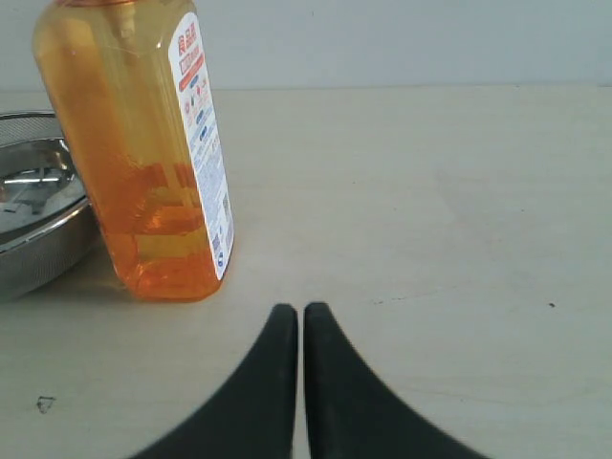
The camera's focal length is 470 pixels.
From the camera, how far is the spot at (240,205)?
It's 444mm away.
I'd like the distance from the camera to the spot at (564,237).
About 388mm.
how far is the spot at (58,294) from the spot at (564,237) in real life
About 402mm apart.
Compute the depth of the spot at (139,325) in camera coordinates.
Looks like 335mm.
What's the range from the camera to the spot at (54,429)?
About 276mm.
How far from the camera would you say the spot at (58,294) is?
Maybe 362mm.
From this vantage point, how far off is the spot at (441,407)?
I'd say 276mm.
